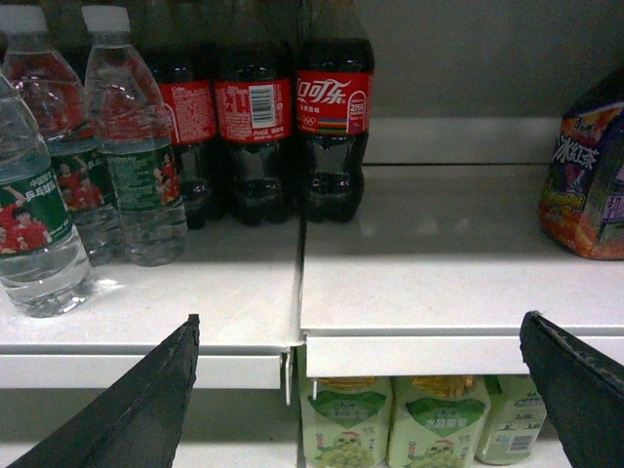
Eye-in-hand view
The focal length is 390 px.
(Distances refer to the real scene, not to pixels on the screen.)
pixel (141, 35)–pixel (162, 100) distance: 8.2cm
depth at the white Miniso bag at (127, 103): White Miniso bag not visible
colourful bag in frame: Yes
